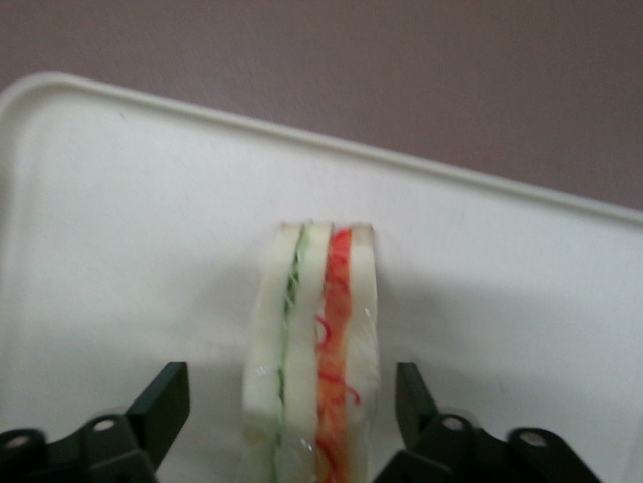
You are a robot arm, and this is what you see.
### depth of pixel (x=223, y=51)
0.191 m

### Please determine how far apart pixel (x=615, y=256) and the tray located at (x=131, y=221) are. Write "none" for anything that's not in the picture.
0.254 m

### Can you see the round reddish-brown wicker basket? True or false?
false

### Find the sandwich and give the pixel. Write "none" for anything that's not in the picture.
(x=312, y=352)

